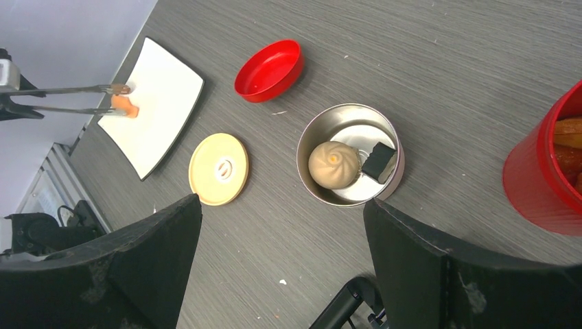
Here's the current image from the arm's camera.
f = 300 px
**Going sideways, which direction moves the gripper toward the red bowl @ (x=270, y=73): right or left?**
left

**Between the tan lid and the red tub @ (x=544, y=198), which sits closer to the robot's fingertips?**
the red tub

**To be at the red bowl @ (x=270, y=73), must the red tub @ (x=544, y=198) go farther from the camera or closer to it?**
farther

